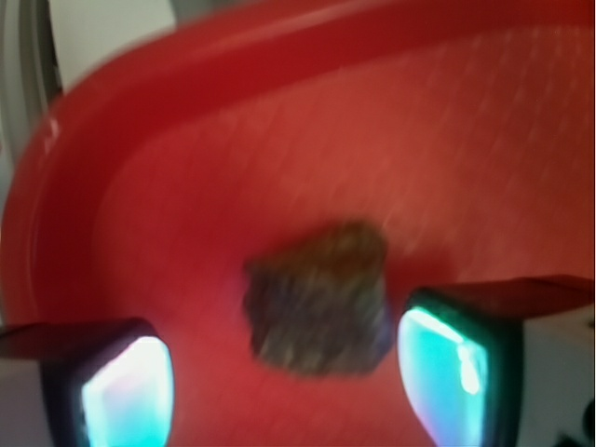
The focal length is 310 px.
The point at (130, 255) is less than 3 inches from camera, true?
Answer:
no
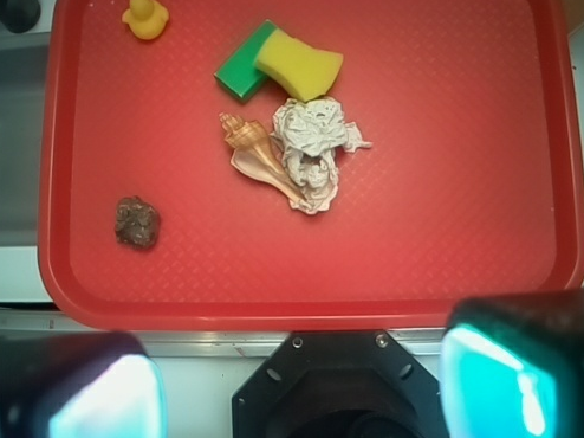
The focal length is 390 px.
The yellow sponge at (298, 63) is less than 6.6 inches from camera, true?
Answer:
no
